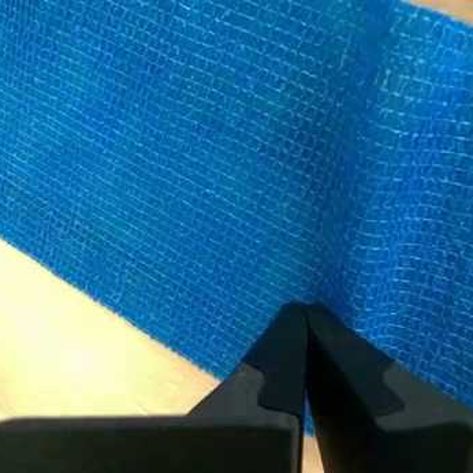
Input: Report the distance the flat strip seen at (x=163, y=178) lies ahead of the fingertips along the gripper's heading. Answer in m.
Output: 0.022 m.
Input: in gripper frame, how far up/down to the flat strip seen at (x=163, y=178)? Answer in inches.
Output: Up 1.2 in.
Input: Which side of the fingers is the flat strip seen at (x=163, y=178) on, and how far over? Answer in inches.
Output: Left 1.5 in.
